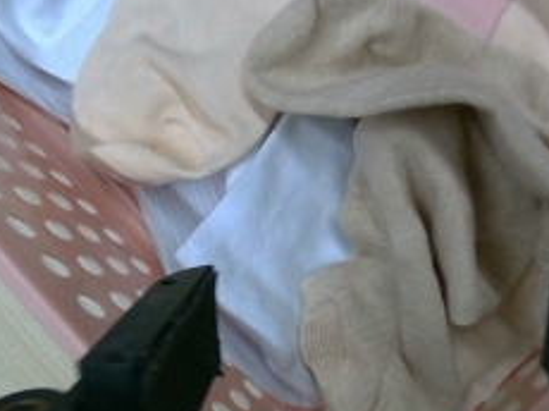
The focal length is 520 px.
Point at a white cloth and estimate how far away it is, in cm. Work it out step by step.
Position in the image: (266, 237)
Edges: (193, 235), (329, 264)
Size in pixels = sqrt((329 - 193)^2 + (264 - 235)^2) = 139 px
Physical size: about 5.1 cm
Distance from the camera = focal length * physical size / size in pixels = 520 * 5.1 / 139 = 19.1 cm
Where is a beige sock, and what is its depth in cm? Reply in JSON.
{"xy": [168, 118], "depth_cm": 18.9}
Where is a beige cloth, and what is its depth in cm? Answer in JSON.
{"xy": [473, 209], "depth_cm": 17.4}
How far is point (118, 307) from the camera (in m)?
0.15
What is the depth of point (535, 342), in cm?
18.0
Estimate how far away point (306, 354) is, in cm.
18.8
